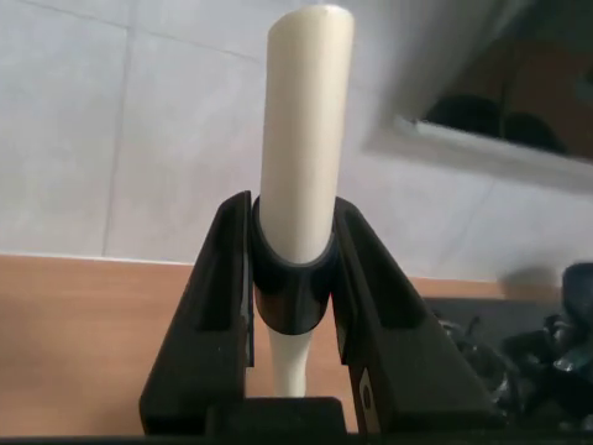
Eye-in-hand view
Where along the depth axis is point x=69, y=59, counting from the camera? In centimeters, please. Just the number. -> 52.8
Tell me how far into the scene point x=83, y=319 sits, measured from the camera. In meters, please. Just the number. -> 0.578
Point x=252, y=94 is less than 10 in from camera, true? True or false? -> False.
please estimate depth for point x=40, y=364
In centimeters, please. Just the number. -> 49.3
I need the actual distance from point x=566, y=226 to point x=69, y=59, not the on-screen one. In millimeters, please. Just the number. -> 1121
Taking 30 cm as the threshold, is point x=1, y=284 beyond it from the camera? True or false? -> True.
